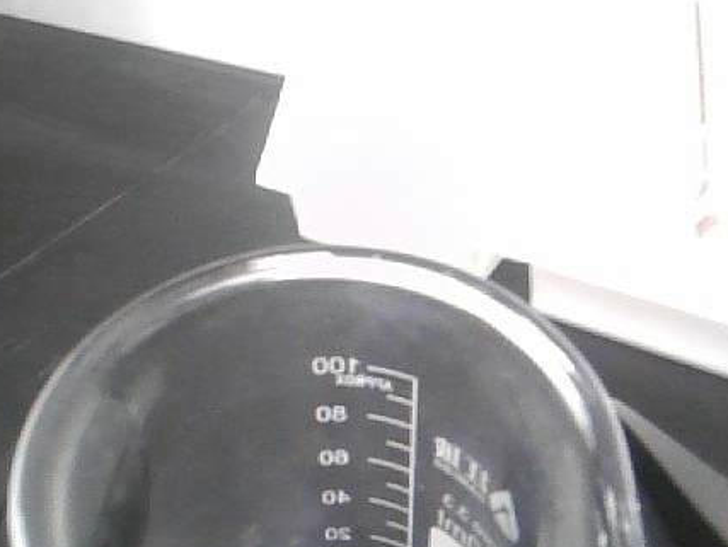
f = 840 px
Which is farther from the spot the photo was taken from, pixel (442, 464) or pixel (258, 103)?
pixel (258, 103)

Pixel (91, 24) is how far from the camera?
907 mm

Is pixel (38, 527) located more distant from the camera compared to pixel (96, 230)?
no

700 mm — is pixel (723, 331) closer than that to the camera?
yes

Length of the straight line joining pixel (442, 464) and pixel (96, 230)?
534 mm

